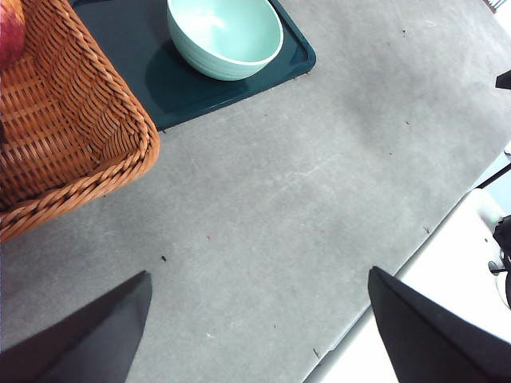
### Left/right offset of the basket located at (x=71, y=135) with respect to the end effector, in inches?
6.2 in to the left

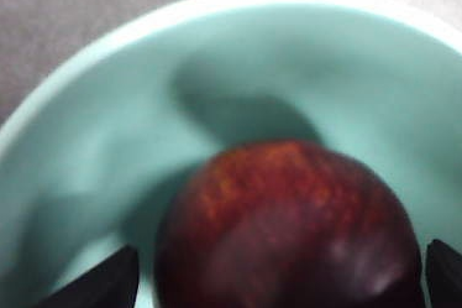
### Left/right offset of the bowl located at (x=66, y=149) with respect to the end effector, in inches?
1.8 in to the left

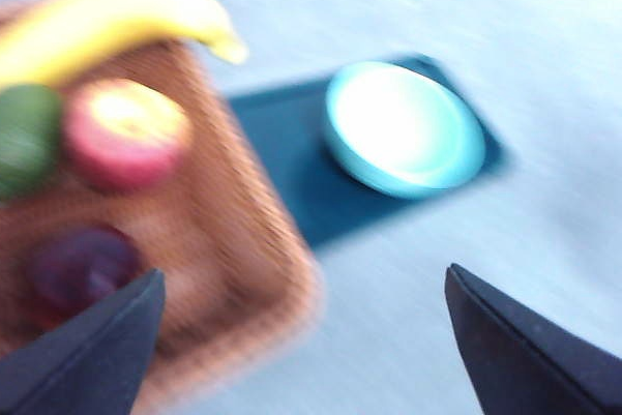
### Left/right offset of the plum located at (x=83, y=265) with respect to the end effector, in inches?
4.5 in to the left

